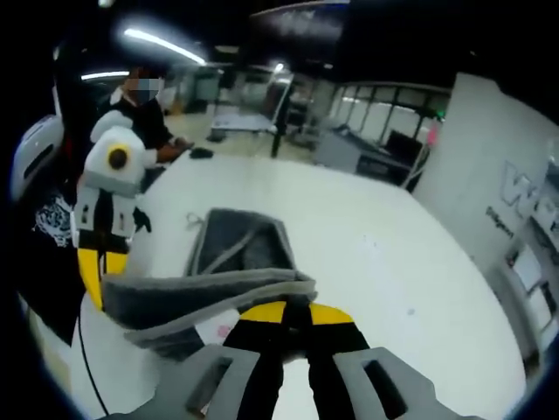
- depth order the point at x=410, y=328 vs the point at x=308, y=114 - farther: the point at x=308, y=114
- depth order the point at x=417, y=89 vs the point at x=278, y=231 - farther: the point at x=417, y=89
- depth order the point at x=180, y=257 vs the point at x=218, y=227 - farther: the point at x=218, y=227
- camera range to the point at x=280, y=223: 37.3 cm
